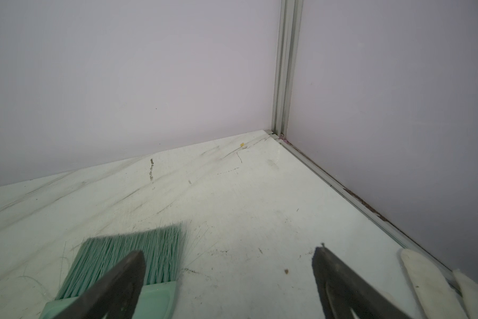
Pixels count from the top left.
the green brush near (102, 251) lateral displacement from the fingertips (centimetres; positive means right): -14.8
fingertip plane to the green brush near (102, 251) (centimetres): 8.5
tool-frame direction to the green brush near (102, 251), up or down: down
